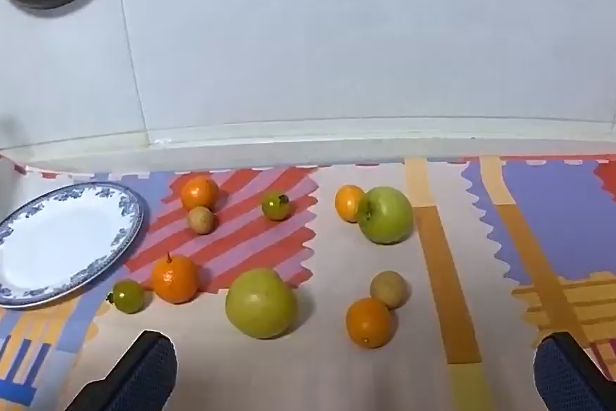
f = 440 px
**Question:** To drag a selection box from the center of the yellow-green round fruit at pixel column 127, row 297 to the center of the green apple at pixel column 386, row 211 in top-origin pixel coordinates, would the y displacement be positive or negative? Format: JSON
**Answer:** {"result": "negative"}

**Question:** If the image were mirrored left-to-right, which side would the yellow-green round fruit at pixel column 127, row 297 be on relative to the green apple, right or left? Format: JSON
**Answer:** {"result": "right"}

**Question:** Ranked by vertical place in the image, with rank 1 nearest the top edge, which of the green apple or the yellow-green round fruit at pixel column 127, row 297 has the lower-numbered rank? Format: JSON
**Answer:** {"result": "the green apple"}

